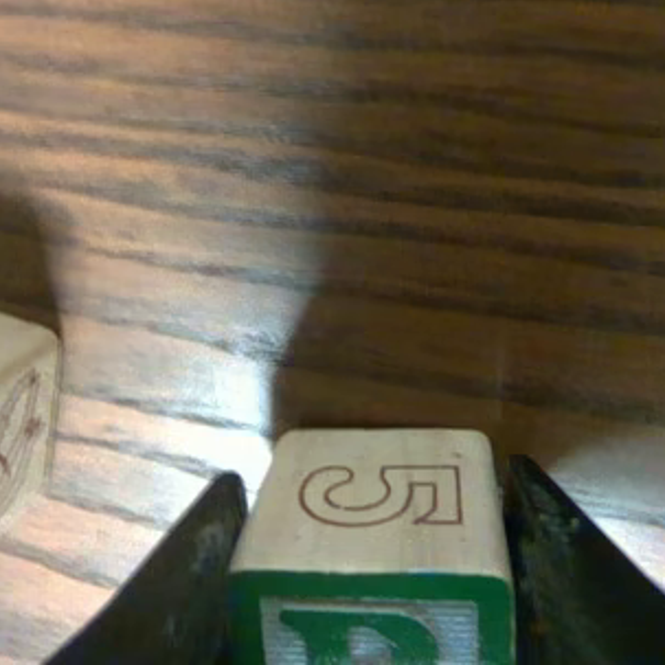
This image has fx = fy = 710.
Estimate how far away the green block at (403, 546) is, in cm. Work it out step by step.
Actual size: about 2.9 cm
Edge pixels: (238, 546), (508, 546)
Size in pixels = 508 - 238 = 270 px
Distance = focal length * actual size / size in pixels = 710 * 2.9 / 270 = 7.6 cm
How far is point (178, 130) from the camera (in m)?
0.097
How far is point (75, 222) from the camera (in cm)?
10.3
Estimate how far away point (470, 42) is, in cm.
8.7
